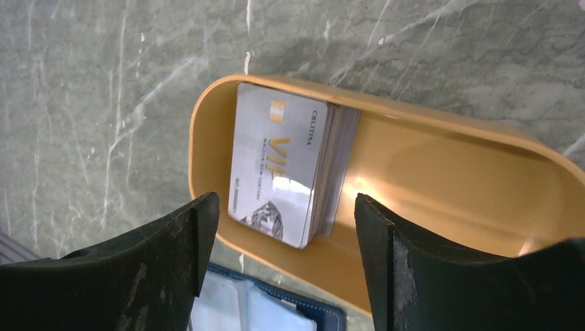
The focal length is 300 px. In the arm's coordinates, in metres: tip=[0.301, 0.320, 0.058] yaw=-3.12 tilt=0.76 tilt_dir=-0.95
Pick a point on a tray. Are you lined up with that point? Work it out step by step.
Tray: at (448, 138)
Spot straight below the gripper: (302, 191)
Error right in the picture: about 0.068 m
Error up in the picture: about 0.032 m
Picture right, in the arm's axes = (cos(yaw), sin(yaw)) = (cos(-3.12), sin(-3.12)) = (-1.000, -0.022)
Picture up, in the arm's axes = (-sin(yaw), cos(yaw)) = (0.022, -1.000)
Move = error right * picture right + error up * picture up = 0.068 * (-1.000, -0.022) + 0.032 * (0.022, -1.000) = (-0.067, -0.033) m
Goal = tip + move = (0.301, 0.320) + (-0.067, -0.033) = (0.234, 0.287) m
Distance to move = sqrt((-0.067)^2 + (-0.033)^2) = 0.075 m
Lined up (within 0.02 m)? 0.075 >= 0.02, so no
